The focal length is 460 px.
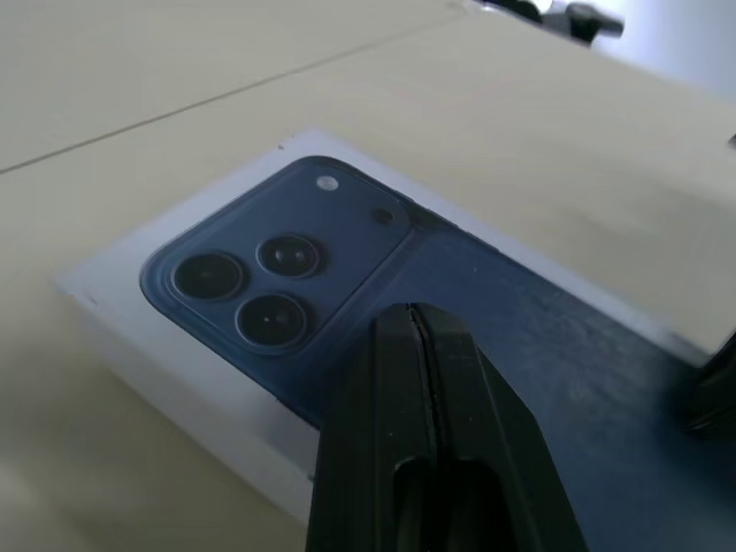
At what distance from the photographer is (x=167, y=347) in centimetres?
9.9

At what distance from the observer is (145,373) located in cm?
10.1

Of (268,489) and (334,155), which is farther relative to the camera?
(334,155)

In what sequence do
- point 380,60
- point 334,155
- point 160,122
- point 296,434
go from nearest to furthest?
point 296,434
point 334,155
point 160,122
point 380,60

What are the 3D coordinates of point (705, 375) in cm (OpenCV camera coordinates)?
(8.0, 2.3, 10.7)

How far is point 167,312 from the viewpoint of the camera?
0.104 metres

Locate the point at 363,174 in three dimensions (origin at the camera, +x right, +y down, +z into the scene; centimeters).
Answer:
(-0.2, -3.4, 14.7)

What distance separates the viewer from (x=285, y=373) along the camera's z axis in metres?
0.098

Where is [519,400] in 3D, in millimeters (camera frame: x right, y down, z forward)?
(22, 18, 68)

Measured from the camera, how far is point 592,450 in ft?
0.339

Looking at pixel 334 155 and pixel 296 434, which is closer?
pixel 296 434

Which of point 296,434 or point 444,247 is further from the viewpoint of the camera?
point 444,247

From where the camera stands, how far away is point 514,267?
0.435 ft

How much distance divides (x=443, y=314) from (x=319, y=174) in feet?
0.252

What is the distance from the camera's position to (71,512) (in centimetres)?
9.3

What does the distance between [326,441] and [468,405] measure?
2.0 centimetres

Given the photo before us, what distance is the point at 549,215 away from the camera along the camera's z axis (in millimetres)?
210

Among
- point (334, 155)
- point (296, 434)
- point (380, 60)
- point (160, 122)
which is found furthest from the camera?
point (380, 60)

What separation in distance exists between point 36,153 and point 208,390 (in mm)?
138

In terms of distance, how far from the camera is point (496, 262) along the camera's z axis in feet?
0.436

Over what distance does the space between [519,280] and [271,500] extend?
8.6 cm

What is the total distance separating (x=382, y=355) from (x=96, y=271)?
78mm

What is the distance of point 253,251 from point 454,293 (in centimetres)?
5.5
